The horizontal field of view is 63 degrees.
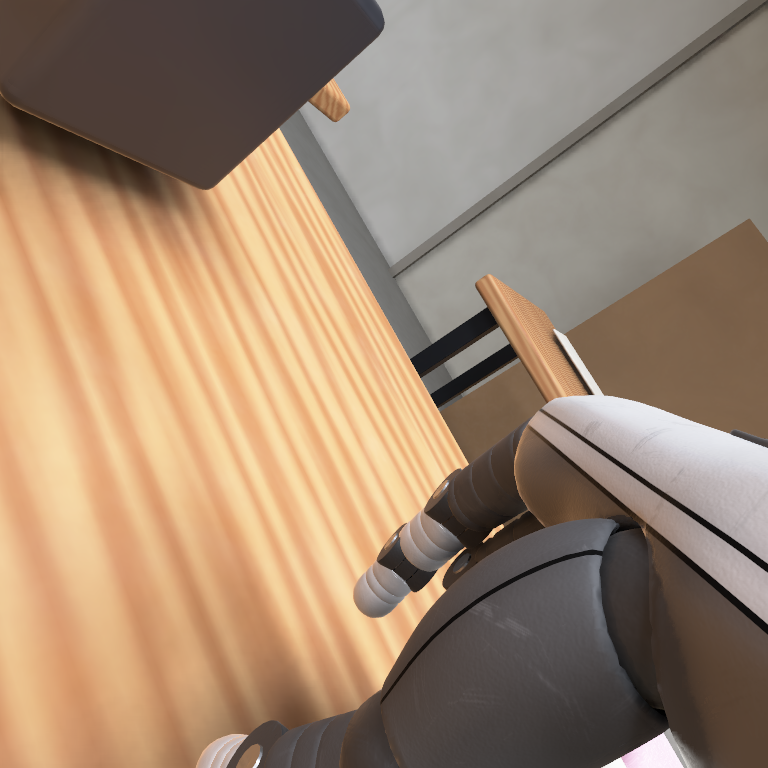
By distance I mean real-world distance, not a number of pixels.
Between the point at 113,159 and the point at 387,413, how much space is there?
229 mm

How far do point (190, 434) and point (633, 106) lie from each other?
12.043 ft

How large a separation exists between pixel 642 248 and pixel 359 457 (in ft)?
10.816

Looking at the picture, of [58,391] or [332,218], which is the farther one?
[332,218]

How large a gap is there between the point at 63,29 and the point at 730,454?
254 mm

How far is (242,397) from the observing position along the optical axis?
0.994 ft

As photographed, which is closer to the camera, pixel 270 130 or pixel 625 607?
pixel 625 607

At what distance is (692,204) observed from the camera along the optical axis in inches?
125.36

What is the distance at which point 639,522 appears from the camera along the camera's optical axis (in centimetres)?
8.2

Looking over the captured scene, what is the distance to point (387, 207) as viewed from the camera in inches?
155.56

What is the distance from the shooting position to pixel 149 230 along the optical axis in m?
0.317

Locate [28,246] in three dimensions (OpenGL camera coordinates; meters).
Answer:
(-0.135, 0.052, -0.240)

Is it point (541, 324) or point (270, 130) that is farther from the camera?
point (541, 324)

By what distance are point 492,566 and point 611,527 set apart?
0.056ft

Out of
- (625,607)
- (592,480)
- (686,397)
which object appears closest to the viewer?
(625,607)

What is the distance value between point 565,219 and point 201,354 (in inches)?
135.65

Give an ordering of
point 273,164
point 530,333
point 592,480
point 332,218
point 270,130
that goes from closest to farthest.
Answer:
1. point 592,480
2. point 270,130
3. point 273,164
4. point 530,333
5. point 332,218

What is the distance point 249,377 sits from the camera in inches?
12.52

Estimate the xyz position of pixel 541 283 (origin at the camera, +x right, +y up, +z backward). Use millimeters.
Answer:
(873, 557, -3490)

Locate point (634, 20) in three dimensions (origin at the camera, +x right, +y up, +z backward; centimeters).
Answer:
(134.1, 194.6, -336.9)

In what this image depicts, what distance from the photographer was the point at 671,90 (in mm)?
3238

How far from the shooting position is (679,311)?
256.1 centimetres

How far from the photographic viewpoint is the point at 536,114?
3.575 metres
